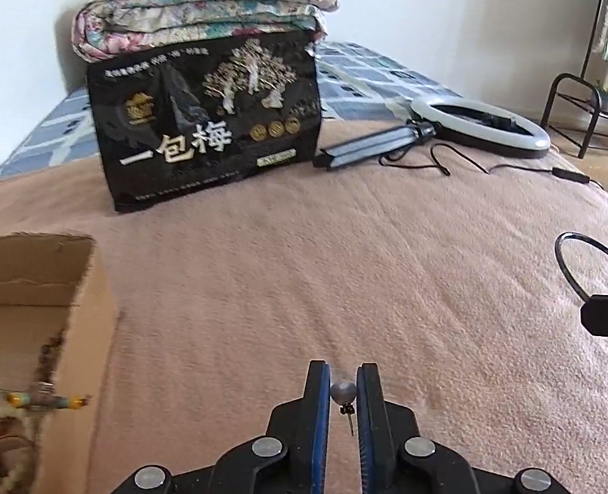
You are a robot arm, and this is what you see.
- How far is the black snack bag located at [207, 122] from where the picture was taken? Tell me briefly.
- Roughly 346 millimetres.
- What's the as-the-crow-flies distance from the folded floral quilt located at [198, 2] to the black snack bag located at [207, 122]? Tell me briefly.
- 754 millimetres or so.
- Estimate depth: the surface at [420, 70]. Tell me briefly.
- 1600 millimetres, roughly.
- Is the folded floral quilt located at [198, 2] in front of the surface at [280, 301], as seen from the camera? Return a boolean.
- False
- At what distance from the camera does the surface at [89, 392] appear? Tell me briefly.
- 171 millimetres.
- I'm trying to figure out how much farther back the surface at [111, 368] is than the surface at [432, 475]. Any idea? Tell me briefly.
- Around 144 millimetres deeper.
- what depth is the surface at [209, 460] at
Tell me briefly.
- I'd estimate 165 millimetres.
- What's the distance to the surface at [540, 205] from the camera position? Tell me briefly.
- It's about 384 millimetres away.
